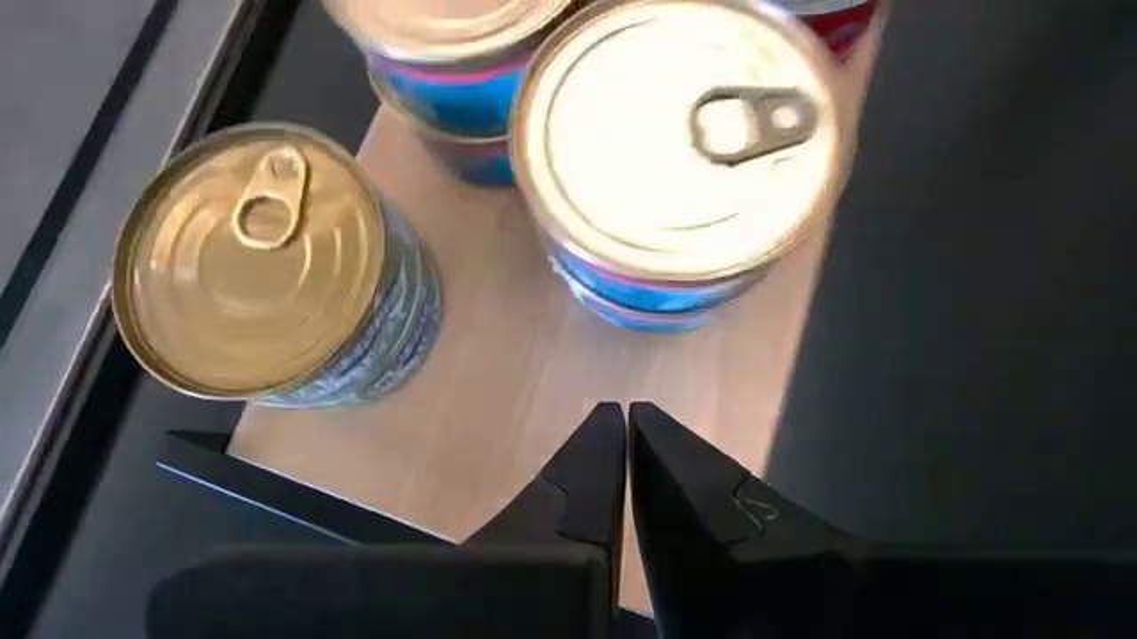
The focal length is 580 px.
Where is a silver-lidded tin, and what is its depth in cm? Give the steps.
Position in the image: (681, 165)
Opposite edges: (512, 157), (846, 157)
Apparent size = 846 - 512 = 334 px
Physical size: about 8.8 cm
Distance from the camera = focal length * physical size / apparent size = 580 * 8.8 / 334 = 15.3 cm
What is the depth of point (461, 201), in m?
0.243
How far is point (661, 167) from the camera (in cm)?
14.9
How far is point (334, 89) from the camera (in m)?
0.269
